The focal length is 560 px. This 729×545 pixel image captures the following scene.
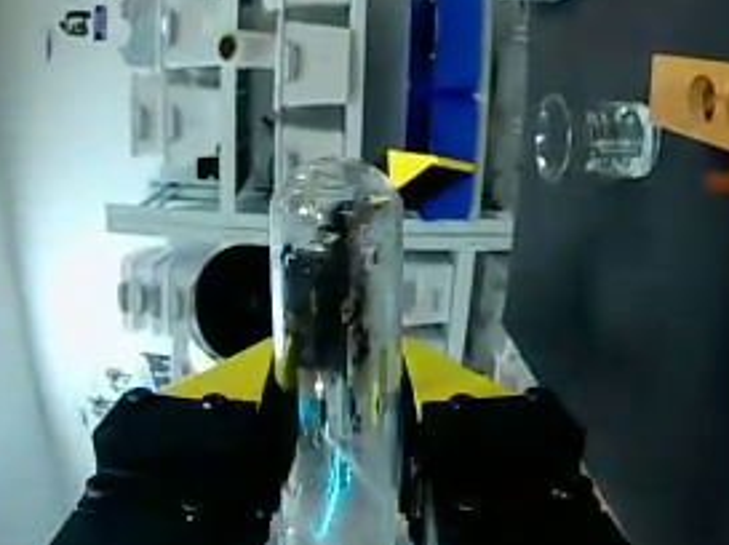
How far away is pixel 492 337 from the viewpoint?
2.243 m

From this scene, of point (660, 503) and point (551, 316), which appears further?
point (551, 316)

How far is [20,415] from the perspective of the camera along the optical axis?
2623 millimetres

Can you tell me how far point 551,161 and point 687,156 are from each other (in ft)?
0.352

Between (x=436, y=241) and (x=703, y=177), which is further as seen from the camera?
(x=436, y=241)

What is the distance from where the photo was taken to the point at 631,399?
1.375 feet

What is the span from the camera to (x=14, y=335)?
255.3 cm

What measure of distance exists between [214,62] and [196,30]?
0.417ft

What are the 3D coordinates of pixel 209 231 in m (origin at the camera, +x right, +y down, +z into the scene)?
(-0.535, -0.133, 1.902)

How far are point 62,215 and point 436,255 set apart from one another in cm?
173.3

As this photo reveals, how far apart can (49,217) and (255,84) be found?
123.9 centimetres

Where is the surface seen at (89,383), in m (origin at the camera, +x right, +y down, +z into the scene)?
(-1.457, 0.666, 2.771)

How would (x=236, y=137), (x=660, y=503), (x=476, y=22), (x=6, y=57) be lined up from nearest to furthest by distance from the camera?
1. (x=660, y=503)
2. (x=476, y=22)
3. (x=236, y=137)
4. (x=6, y=57)

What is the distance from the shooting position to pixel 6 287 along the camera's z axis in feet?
8.071

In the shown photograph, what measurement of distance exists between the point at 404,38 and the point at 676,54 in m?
2.010

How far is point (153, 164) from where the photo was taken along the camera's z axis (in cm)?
232.9

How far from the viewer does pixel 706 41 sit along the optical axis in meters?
0.298

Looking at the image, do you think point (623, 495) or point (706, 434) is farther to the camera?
point (623, 495)

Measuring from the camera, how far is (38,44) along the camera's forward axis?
2092 millimetres

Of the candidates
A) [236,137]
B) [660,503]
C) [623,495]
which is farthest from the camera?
[236,137]

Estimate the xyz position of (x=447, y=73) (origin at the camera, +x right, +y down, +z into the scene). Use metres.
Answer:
(0.263, -0.611, 1.662)

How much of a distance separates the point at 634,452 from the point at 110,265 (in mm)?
2538

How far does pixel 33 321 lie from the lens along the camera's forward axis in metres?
2.627
